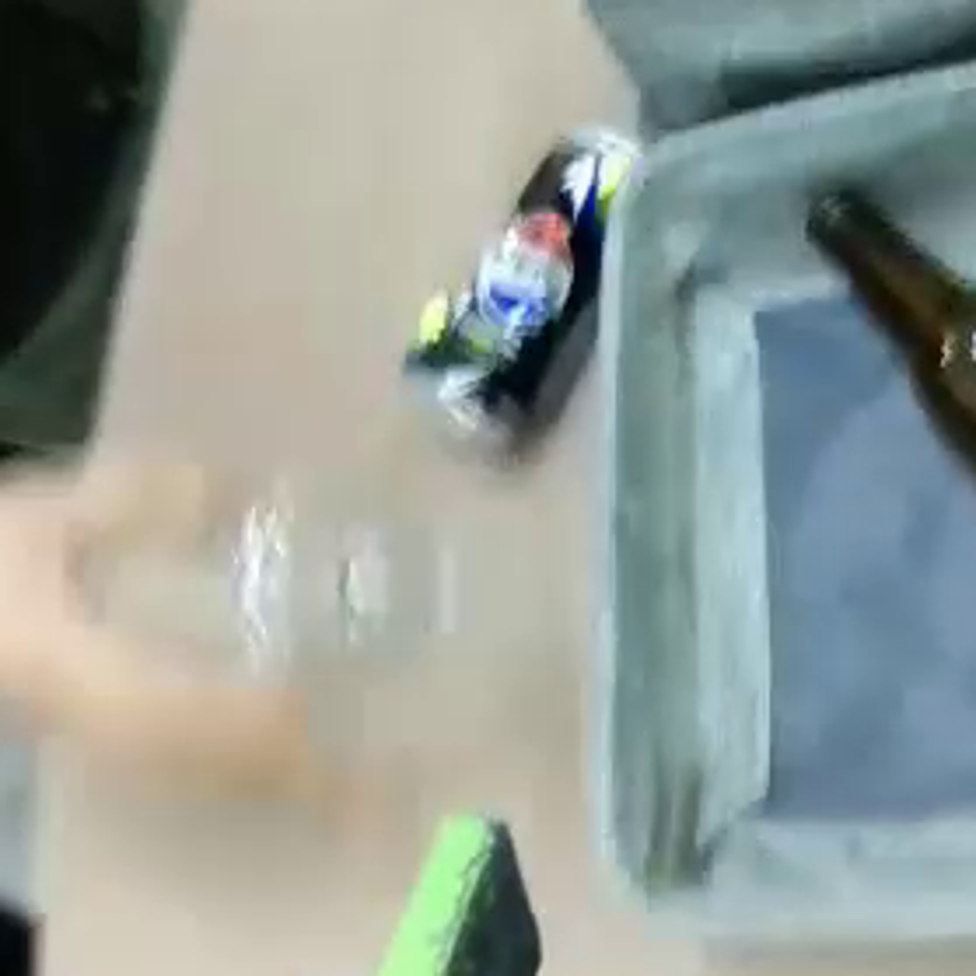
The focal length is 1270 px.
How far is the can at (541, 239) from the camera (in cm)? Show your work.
True size ≈ 13.5 cm
Edges: (460, 430), (588, 131)
Size in the image = √((588 - 460)² + (430 - 131)²) = 325 px
Distance from the camera = focal length × true size / size in the image = 1270 × 13.5 / 325 = 52.8 cm
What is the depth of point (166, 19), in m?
0.737
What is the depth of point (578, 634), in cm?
48.4
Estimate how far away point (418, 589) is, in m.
0.516
